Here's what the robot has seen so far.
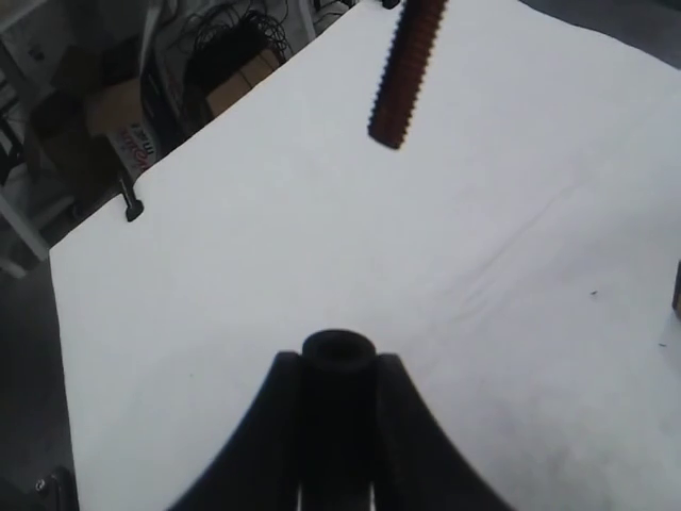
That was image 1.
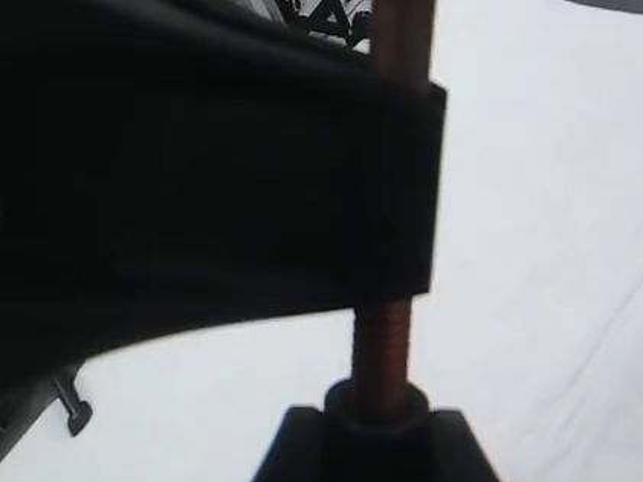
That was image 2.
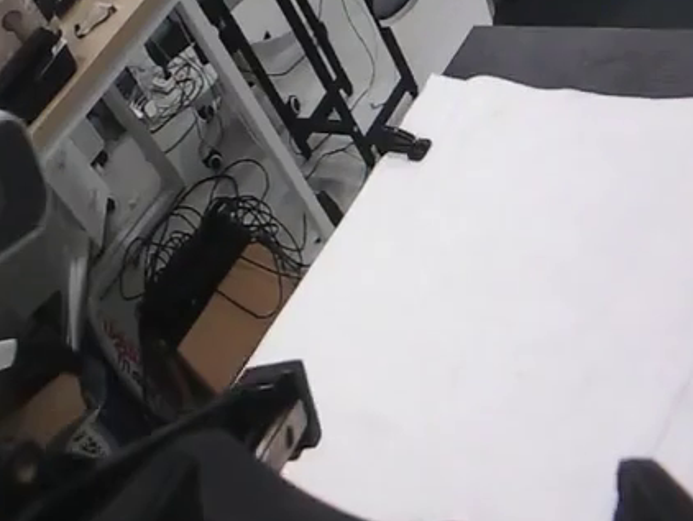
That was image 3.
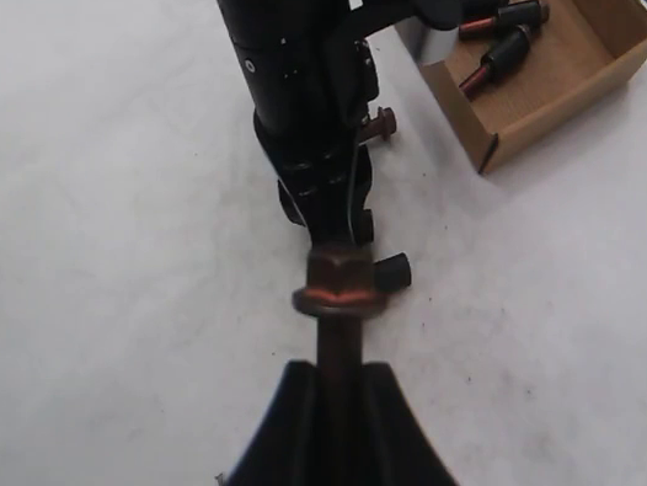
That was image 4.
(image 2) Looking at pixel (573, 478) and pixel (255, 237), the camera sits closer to pixel (255, 237).
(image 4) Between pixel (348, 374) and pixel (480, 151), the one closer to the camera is pixel (348, 374).
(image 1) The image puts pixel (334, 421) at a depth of 10 cm.
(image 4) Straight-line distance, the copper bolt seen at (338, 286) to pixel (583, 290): 25 cm.
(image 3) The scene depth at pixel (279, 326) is 62 cm.
